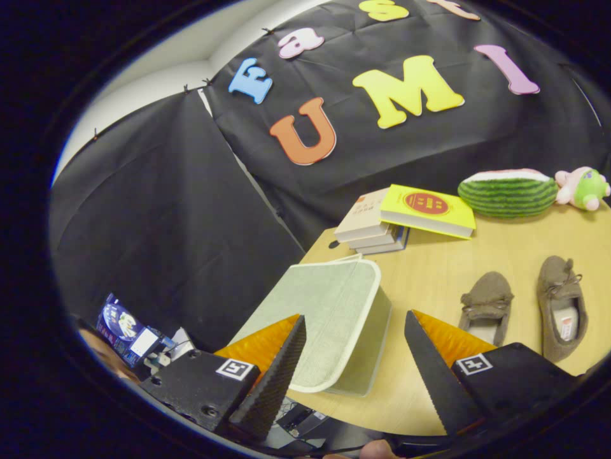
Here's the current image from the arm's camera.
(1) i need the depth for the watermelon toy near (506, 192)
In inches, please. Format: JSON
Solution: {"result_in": 12.0}
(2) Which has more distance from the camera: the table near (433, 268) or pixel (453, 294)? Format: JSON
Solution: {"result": "table near (433, 268)"}
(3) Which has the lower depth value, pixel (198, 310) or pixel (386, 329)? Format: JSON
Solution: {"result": "pixel (386, 329)"}
